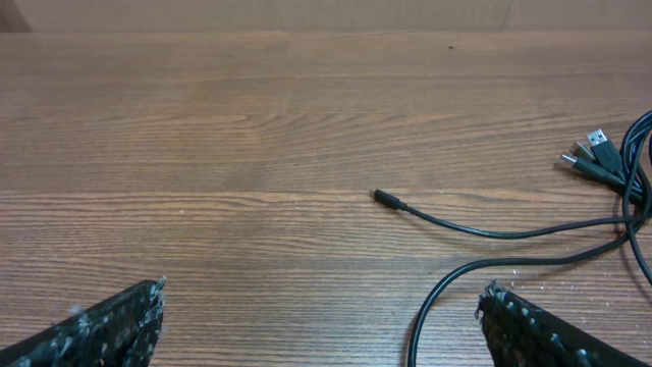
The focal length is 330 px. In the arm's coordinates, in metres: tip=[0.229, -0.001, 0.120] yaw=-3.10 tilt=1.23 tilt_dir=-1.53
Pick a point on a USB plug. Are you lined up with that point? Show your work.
USB plug: at (603, 148)
Spot straight below the gripper: below the picture
Error right in the picture ≈ 0.256 m
Error up in the picture ≈ 0.196 m
Picture right, in the arm's axes = (cos(yaw), sin(yaw)) = (cos(-3.10), sin(-3.10)) = (-0.999, -0.042)
Picture up, in the arm's axes = (-sin(yaw), cos(yaw)) = (0.042, -0.999)
Move = error right × picture right + error up × picture up = 0.256 × (-0.999, -0.042) + 0.196 × (0.042, -0.999) = (-0.248, -0.207) m
New position = tip + move = (0.229, -0.001) + (-0.248, -0.207) = (-0.019, -0.208) m
Length of the move = √((-0.248)² + (-0.207)²) = 0.323 m
Lined up (within 0.02 m)? 0.323 ≥ 0.02, so no
